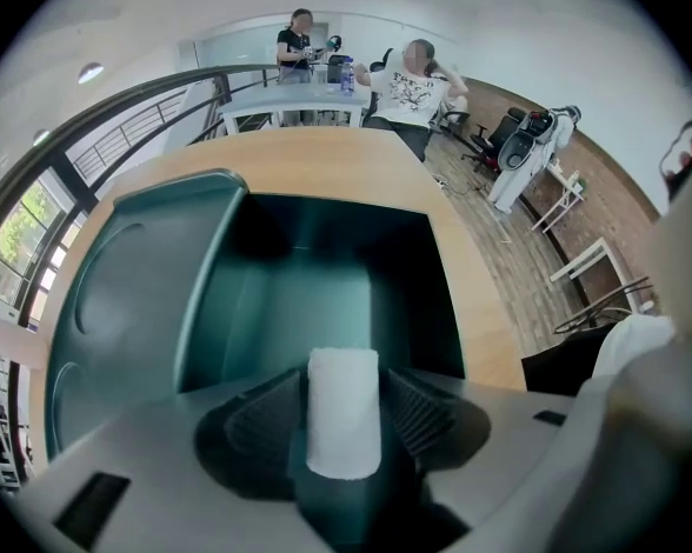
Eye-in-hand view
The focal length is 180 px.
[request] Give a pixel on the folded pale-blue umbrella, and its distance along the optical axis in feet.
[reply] Not in frame.
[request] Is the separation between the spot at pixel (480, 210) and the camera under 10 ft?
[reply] Yes.
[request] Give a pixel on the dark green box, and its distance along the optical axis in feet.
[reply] (315, 288), 0.6 ft
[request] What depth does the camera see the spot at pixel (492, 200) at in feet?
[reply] Approx. 5.6 ft.
